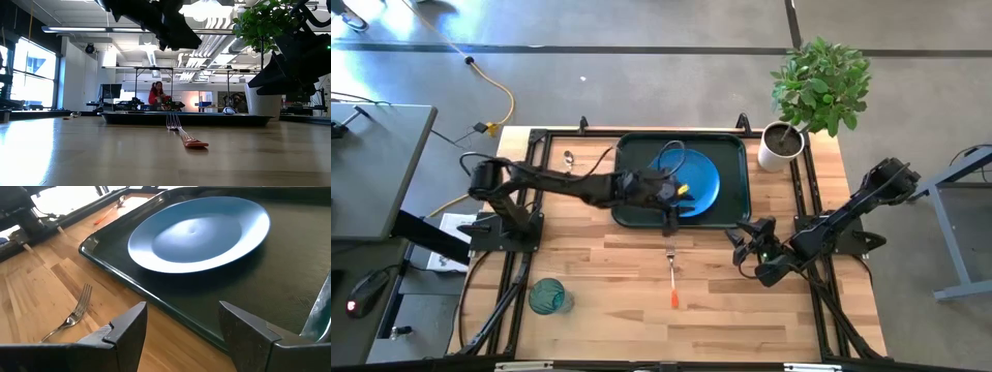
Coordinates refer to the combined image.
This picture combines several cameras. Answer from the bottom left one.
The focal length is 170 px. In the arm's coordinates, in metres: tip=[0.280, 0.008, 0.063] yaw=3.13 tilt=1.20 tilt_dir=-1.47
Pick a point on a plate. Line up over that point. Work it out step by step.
Plate: pixel (199, 232)
Spot straight below the gripper: (203, 357)
Offset right in the image ≈ 0.027 m (measured parallel to the ground, though from here the point appears left of the landing spot)
Offset up in the image ≈ 0.227 m
Image right, in the arm's axes = (cos(yaw), sin(yaw)) = (cos(3.13), sin(3.13)) = (-1.000, 0.012)
Image up, in the arm's axes = (-sin(yaw), cos(yaw)) = (-0.012, -1.000)
Move = offset right × image right + offset up × image up = 0.027 × (-1.000, 0.012) + 0.227 × (-0.012, -1.000) = (-0.030, -0.227) m
Target = tip + move = (0.280, 0.008) + (-0.030, -0.227) = (0.250, -0.219) m
Length of the move = √((-0.030)² + (-0.227)²) = 0.229 m
Lined up to begin with (within 0.02 m)? 0.229 ≥ 0.02, so no
